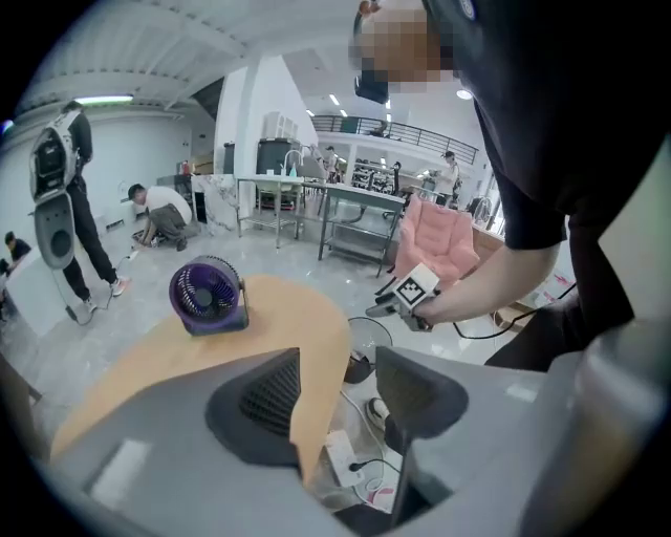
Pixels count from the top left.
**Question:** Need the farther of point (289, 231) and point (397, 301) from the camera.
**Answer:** point (289, 231)

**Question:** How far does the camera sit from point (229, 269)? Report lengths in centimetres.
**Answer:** 30.0

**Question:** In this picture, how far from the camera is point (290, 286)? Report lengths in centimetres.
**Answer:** 49.8

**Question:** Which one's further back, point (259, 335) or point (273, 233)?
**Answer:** point (273, 233)

